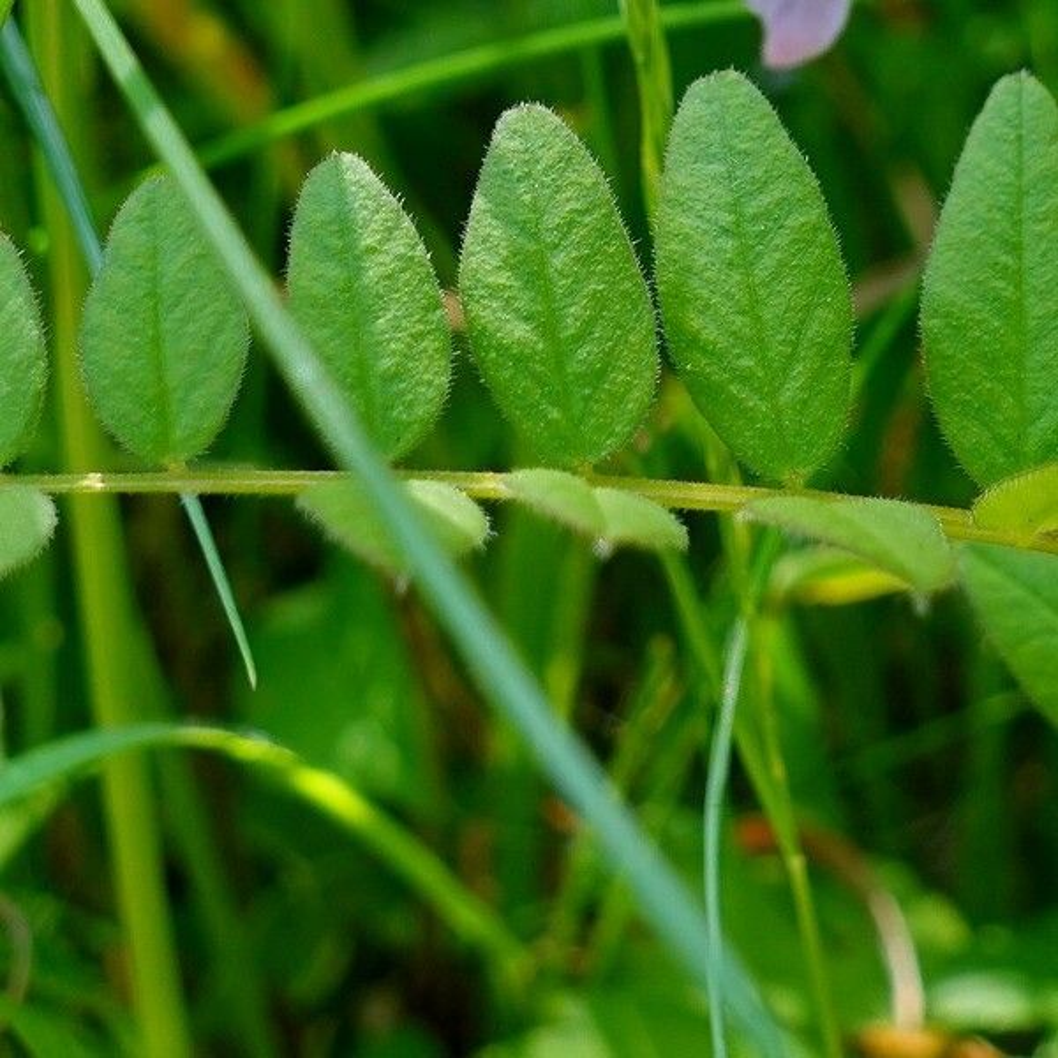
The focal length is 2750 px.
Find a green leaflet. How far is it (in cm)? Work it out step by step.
Location: (752, 283)
Opposite edges: (713, 74), (794, 480)
Size in the image = √((794 - 713)² + (480 - 74)²) = 414 px
True size ≈ 2.0 cm
Depth = focal length × true size / size in the image = 2750 × 2.0 / 414 = 13.3 cm
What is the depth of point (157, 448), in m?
0.132
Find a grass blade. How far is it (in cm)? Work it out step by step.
Location: (219, 581)
Opposite edges: (187, 492), (256, 688)
Size in the image = √((256 - 187)² + (688 - 492)²) = 208 px
True size ≈ 1.1 cm
Depth = focal length × true size / size in the image = 2750 × 1.1 / 208 = 14.5 cm
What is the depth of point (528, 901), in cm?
20.3
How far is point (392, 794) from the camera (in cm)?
20.2
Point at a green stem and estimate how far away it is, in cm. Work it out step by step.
Location: (713, 822)
Opposite edges: (713, 1051), (741, 618)
Size in the image = √((741 - 713)² + (1051 - 618)²) = 434 px
True size ≈ 2.2 cm
Depth = focal length × true size / size in the image = 2750 × 2.2 / 434 = 13.9 cm
